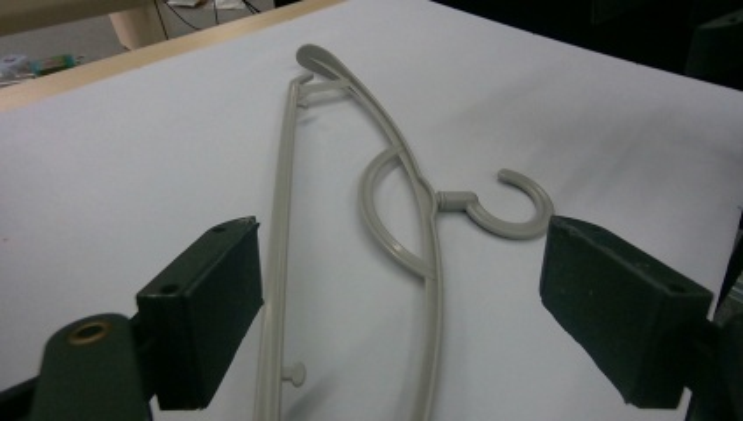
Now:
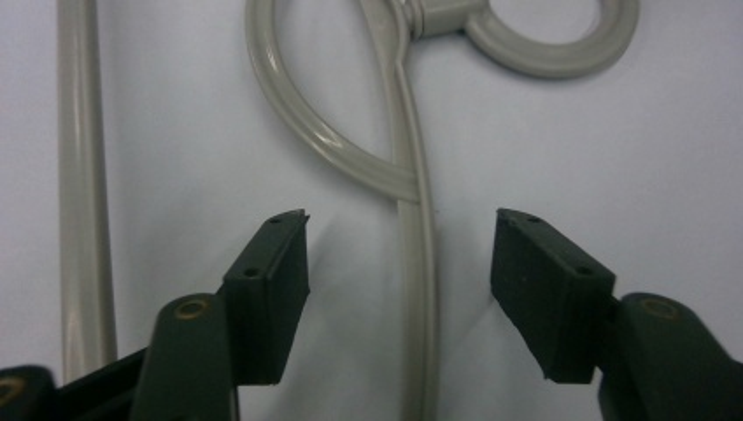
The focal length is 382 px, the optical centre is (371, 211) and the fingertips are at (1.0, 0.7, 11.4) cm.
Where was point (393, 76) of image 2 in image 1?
[428, 222]
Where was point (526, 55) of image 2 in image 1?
[499, 226]
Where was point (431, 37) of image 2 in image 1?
[449, 211]
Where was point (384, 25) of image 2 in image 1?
[426, 201]
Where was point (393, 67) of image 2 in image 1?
[428, 218]
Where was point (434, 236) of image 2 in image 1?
[443, 303]
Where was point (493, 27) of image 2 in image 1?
[480, 211]
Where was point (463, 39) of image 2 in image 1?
[465, 215]
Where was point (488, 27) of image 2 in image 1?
[477, 210]
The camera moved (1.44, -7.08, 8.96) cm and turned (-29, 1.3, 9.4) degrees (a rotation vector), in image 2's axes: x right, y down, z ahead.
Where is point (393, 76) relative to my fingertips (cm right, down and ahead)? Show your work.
In image 1: (428, 222)
Lens distortion: small
With the camera's turn undone = (428, 222) rotated by (29, -1.3, -9.4) degrees = (410, 4)
Shift in y = 4 - 76 = -72 px
Pixels from centre = 4 - 211 = -207 px
Depth = (focal length × move down - pixels from centre × move ahead) / shift = (382 × (-7.08) - (-207) × 8.96) / (-72) = (-2704.56 - (-1854.72)) / (-72) = -849.84 / (-72) = 11.8 cm
Right of the camera = (x - centre x) × depth / focal length = (393 - 371) × 11.8 / 382 = 0.7 cm
Down from the camera = (y - centre y) × depth / focal length = (76 - 211) × 11.8 / 382 = -4.2 cm
Offset = (right, down, depth) - fingertips = (0.7, -4.2, 11.8) - (1.0, 0.7, 11.4) = (-0.3, -4.9, 0.4) cm
If I closed now, would that point be between the fingertips? no
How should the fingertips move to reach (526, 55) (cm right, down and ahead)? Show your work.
In image 1: (499, 226)
Lens distortion: small
With the camera's turn undone = (499, 226) rotated by (29, -1.3, -9.4) degrees = (489, -5)
Shift in y = -5 - 55 = -60 px
Pixels from centre = -5 - 211 = -216 px
Depth = (focal length × move down - pixels from centre × move ahead) / shift = (382 × (-7.08) - (-216) × 8.96) / (-60) = (-2704.56 - (-1935.36)) / (-60) = -769.2 / (-60) = 12.8 cm
Right of the camera = (x - centre x) × depth / focal length = (526 - 371) × 12.8 / 382 = 5.2 cm
Down from the camera = (y - centre y) × depth / focal length = (55 - 211) × 12.8 / 382 = -5.2 cm
Offset = (right, down, depth) - fingertips = (5.2, -5.2, 12.8) - (1.0, 0.7, 11.4) = (4.2, -5.9, 1.4) cm
If I closed now, would that point be between the fingertips? no
